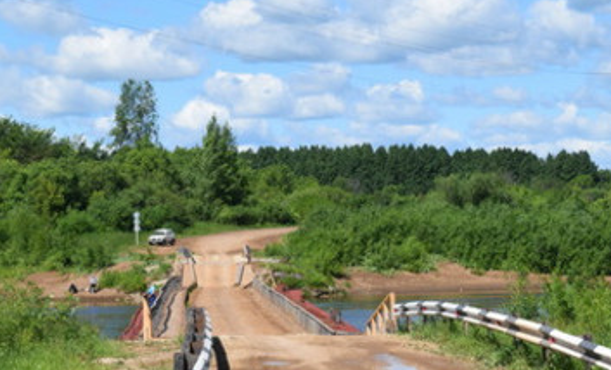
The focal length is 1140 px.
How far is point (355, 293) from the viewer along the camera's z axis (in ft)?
231

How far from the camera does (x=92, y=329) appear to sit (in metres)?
26.4

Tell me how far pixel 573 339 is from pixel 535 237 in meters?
64.6

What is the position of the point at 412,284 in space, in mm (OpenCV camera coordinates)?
(7063, 6548, 74736)

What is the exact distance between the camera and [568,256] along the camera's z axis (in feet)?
258

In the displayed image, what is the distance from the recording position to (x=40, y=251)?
75024mm

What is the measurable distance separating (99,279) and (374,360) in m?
48.5

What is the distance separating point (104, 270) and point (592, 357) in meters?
56.7

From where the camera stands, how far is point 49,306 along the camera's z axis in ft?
85.2

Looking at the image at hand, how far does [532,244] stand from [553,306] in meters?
54.0

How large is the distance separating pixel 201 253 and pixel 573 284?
156 feet

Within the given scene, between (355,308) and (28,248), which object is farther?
(28,248)

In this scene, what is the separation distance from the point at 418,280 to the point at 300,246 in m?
8.40

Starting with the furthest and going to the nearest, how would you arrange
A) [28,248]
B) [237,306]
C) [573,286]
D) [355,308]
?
1. [28,248]
2. [355,308]
3. [237,306]
4. [573,286]

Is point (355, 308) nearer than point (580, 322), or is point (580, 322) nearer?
point (580, 322)

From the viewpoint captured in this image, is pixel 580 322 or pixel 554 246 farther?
pixel 554 246

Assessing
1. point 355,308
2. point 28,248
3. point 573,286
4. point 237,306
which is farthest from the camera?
point 28,248

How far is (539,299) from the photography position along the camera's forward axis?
83.9 feet

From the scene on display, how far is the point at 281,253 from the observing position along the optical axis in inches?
3028

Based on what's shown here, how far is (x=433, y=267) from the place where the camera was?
7855 centimetres

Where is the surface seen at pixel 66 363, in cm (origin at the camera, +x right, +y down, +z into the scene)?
(-408, 306, 1957)

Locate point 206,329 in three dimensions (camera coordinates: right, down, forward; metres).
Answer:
(-1.74, 2.55, 20.14)

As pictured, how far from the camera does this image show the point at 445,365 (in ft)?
64.0
